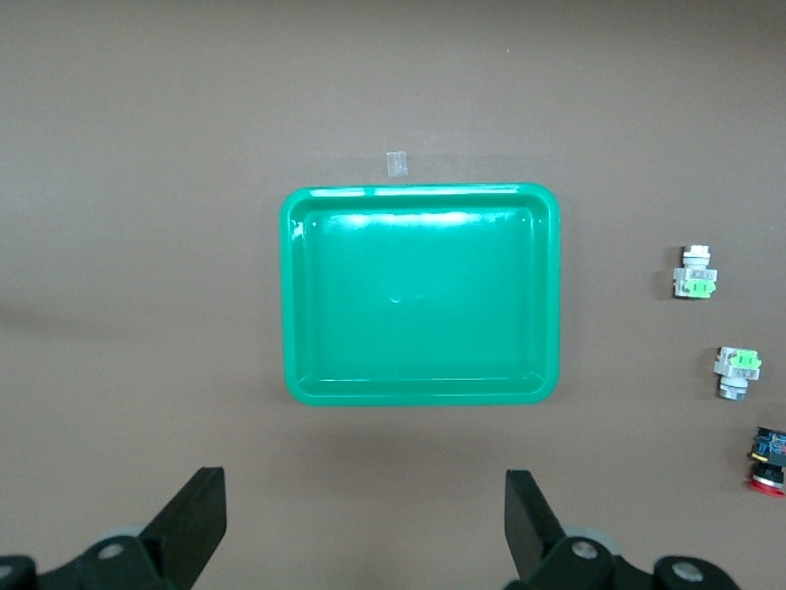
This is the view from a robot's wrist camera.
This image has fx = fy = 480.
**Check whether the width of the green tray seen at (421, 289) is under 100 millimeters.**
No

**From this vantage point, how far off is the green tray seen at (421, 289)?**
Around 598 millimeters

